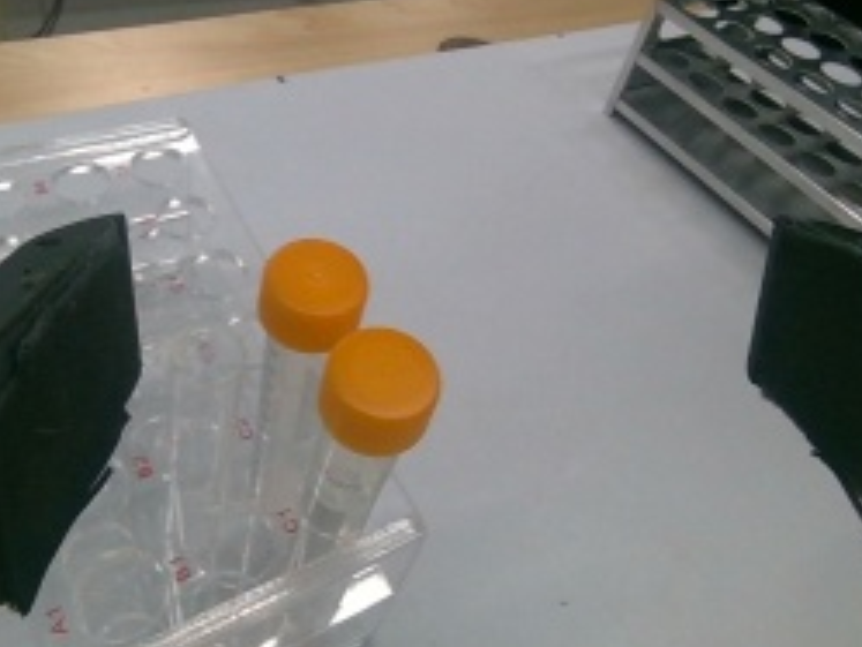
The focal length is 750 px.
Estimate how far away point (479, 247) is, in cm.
33.6
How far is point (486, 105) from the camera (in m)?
0.418
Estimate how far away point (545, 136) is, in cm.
40.6
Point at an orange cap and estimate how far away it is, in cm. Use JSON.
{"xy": [379, 382], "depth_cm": 13.1}
